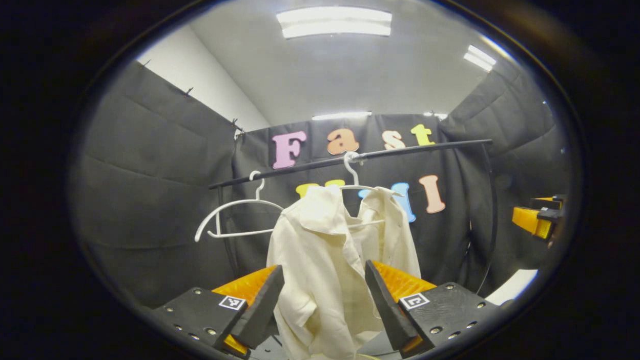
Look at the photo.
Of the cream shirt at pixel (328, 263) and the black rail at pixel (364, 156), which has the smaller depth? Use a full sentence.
Weighing the cream shirt at pixel (328, 263) against the black rail at pixel (364, 156) for camera distance, the nearer is the cream shirt.
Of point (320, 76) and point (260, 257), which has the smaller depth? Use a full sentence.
Weighing point (320, 76) against point (260, 257) for camera distance, the nearer is point (260, 257).
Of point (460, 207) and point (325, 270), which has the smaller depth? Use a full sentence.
Weighing point (460, 207) against point (325, 270) for camera distance, the nearer is point (325, 270).
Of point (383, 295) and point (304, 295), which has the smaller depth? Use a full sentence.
Weighing point (383, 295) against point (304, 295) for camera distance, the nearer is point (383, 295).
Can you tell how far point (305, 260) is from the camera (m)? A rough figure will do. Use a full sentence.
From where the picture was taken, point (305, 260) is about 0.25 m away.
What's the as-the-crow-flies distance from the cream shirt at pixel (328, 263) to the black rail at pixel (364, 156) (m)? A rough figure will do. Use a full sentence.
From the cream shirt at pixel (328, 263) to the black rail at pixel (364, 156) it is 0.30 m.
